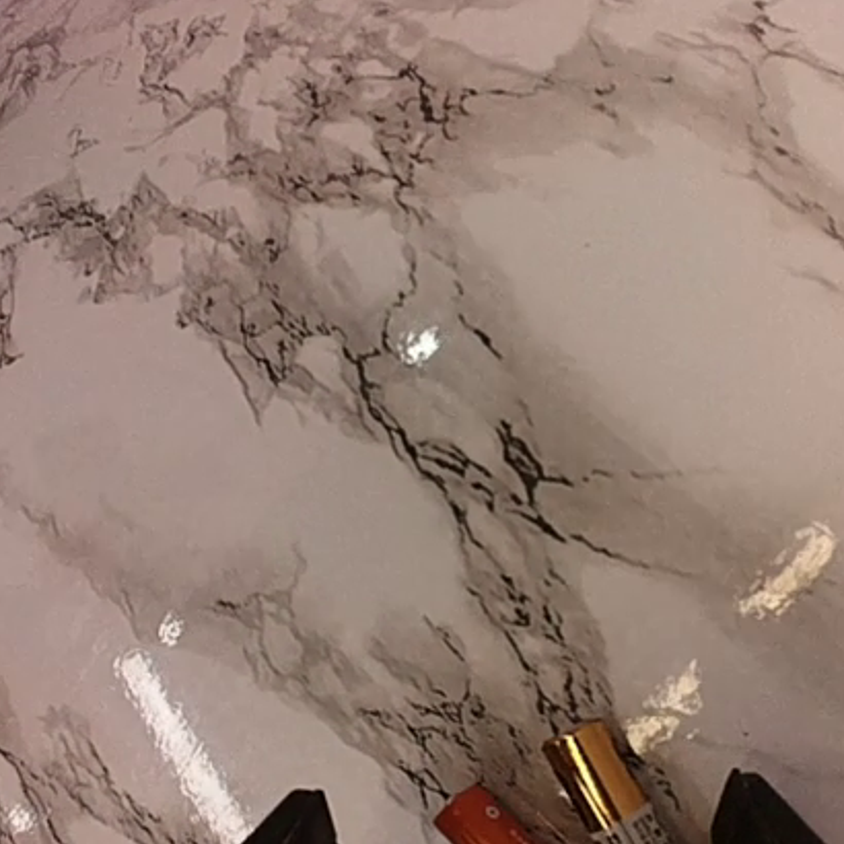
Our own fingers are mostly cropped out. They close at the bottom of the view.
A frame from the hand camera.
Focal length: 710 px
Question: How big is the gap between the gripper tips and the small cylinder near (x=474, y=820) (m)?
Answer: Approx. 0.011 m

